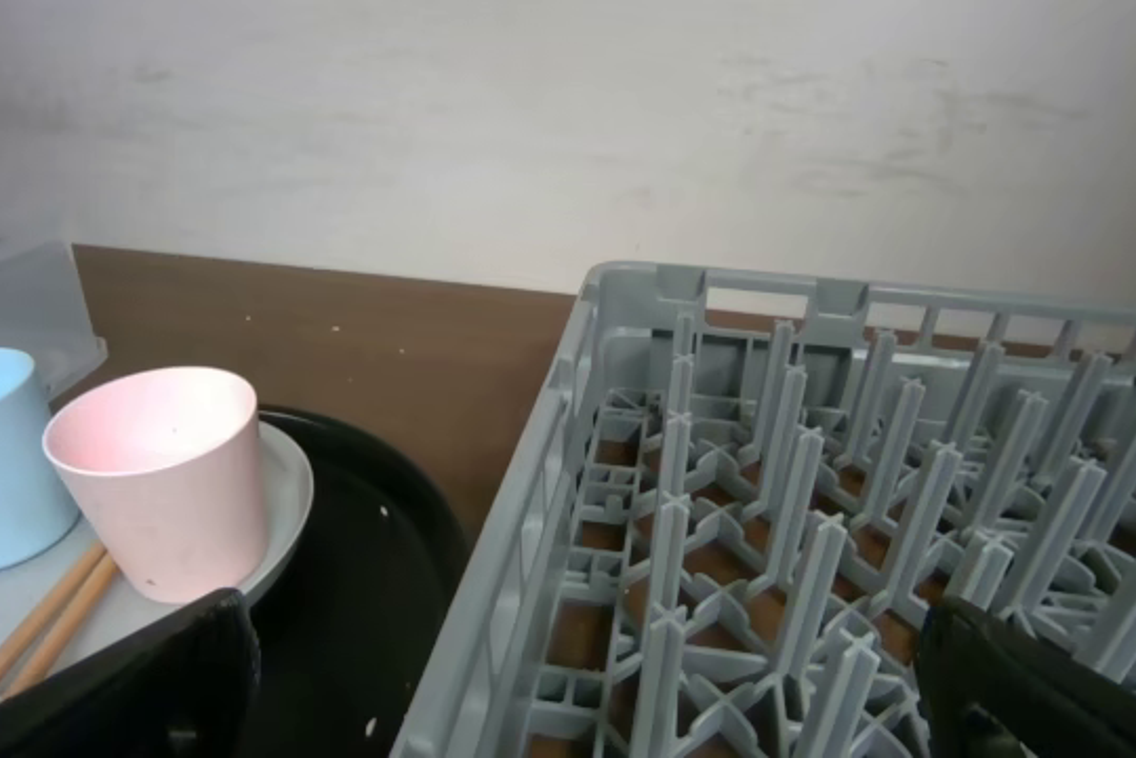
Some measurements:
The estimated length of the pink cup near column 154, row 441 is 10.0 cm.
